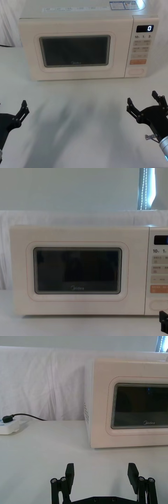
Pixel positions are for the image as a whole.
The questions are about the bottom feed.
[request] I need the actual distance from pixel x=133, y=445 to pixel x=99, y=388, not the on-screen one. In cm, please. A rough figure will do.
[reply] 20 cm
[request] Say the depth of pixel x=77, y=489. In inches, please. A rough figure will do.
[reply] 11 in
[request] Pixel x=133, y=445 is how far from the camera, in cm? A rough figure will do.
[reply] 40 cm
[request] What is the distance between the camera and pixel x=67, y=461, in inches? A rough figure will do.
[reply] 14 in
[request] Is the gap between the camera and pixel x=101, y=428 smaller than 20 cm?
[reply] No
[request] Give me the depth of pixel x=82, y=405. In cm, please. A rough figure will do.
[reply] 68 cm
